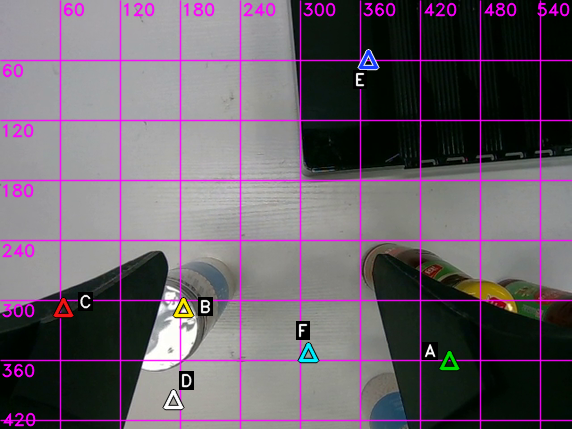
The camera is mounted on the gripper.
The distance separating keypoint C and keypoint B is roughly 13.7 centimeters.
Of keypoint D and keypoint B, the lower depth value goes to keypoint B.
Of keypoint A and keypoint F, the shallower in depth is keypoint A.
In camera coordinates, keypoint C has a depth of 8.7 centimeters.
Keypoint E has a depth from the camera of 34.2 centimeters.
